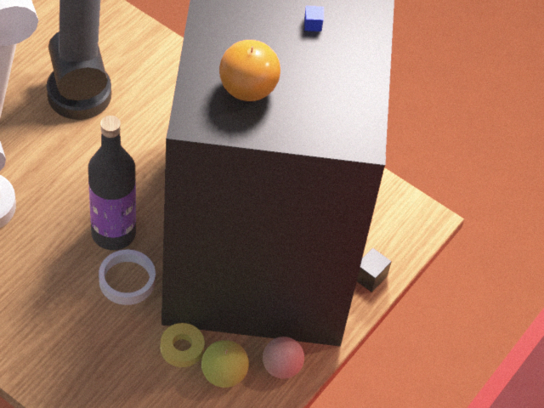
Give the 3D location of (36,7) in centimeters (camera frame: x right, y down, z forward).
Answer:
(-45.0, -37.5, 263.8)

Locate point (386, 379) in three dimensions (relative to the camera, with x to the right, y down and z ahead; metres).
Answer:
(0.270, 0.414, 3.264)

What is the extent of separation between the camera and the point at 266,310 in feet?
7.210

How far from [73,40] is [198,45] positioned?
0.467 meters

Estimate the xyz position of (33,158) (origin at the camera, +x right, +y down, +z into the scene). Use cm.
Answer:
(-42.0, -8.0, 243.7)

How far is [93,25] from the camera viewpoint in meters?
2.338

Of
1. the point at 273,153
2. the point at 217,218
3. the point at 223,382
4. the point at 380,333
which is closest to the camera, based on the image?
the point at 273,153

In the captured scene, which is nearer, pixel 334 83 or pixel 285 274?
pixel 334 83

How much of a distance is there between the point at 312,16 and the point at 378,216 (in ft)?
1.825

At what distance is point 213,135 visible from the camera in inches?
73.30

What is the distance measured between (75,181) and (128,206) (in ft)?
0.656

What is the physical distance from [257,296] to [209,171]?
327 mm

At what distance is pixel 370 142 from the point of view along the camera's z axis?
187.7 cm

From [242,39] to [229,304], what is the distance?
1.495ft

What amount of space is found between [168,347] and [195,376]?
0.064 meters

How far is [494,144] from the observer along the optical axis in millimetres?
3691

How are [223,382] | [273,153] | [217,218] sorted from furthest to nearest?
[223,382]
[217,218]
[273,153]

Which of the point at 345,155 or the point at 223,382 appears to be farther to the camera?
the point at 223,382

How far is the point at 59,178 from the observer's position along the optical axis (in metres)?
2.417

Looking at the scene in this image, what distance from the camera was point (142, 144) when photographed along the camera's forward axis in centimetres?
247.2

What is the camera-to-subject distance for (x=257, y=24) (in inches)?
78.06

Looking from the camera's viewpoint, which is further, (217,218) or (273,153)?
(217,218)

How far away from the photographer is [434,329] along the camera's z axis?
3.352m
